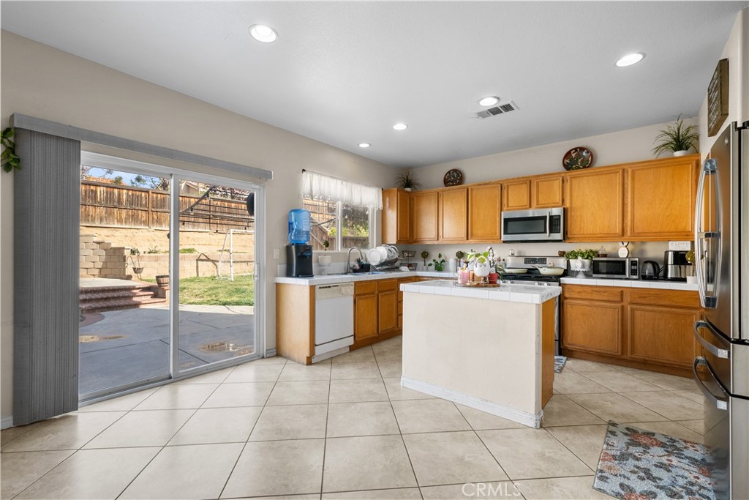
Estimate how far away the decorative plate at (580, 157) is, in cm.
410.6
